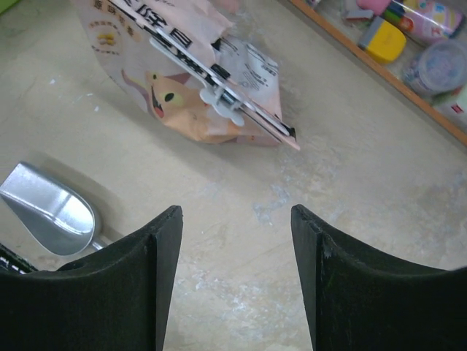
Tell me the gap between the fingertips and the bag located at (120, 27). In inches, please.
8.3
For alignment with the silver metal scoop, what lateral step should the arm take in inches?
9.6 to the left
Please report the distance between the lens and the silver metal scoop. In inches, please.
15.5
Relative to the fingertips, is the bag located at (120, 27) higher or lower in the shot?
higher
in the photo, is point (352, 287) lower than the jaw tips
yes
